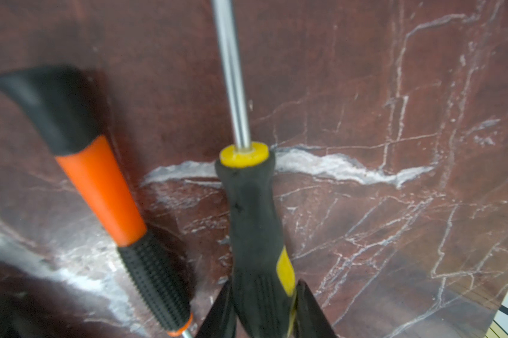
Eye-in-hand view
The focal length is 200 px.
jaw alignment to the screwdriver at x=47, y=90 (mm; use signs: + is right and up) = [-51, 83]
